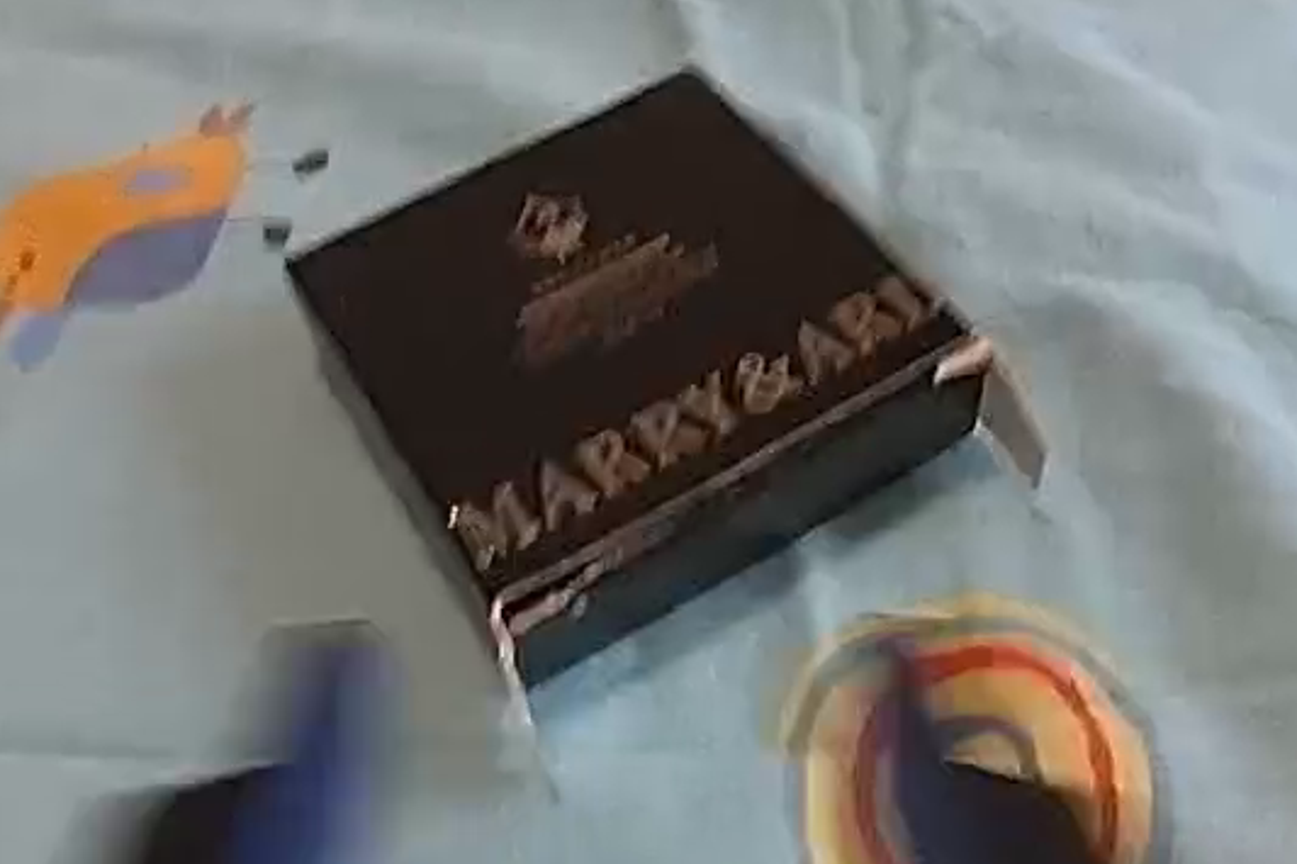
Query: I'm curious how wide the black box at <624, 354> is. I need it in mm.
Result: 69 mm
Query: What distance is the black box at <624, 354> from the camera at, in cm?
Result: 18.9 cm
